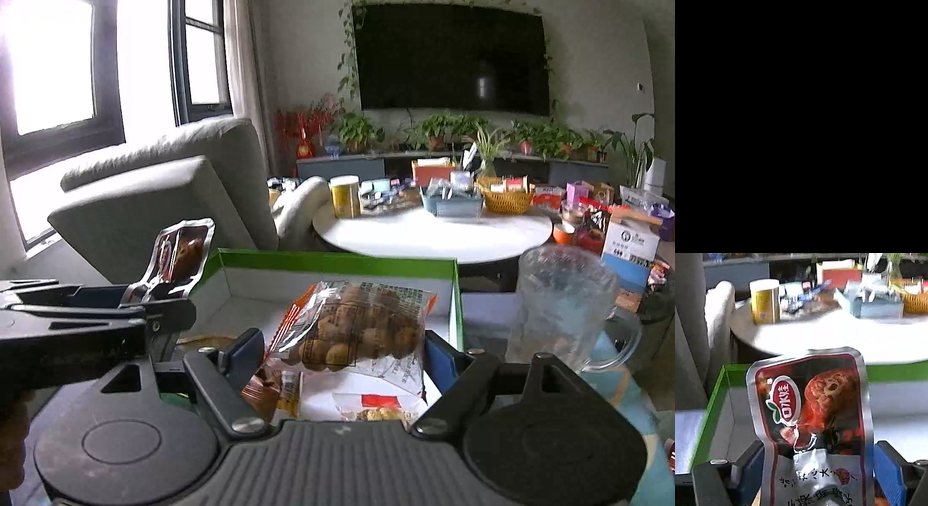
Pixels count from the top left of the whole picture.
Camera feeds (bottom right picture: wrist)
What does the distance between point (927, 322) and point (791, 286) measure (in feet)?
1.58

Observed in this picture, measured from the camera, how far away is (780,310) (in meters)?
0.92

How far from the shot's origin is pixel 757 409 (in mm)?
168

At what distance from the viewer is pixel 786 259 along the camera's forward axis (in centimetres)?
217.7

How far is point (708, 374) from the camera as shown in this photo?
70.5cm

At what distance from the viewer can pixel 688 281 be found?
0.51m

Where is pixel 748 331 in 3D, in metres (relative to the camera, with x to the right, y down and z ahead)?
(-0.149, -0.134, 0.872)

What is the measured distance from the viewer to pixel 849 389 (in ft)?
0.54

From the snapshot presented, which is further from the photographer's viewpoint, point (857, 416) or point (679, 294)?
point (679, 294)

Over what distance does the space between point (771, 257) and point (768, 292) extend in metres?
1.49

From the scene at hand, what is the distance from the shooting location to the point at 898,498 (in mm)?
98

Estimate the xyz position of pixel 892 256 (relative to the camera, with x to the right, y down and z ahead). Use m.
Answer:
(0.350, -0.479, 1.135)

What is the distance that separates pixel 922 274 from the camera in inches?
94.18

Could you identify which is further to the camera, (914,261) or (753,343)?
(914,261)

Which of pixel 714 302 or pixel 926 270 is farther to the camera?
pixel 926 270

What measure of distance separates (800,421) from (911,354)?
613 mm

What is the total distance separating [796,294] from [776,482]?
93.5 cm
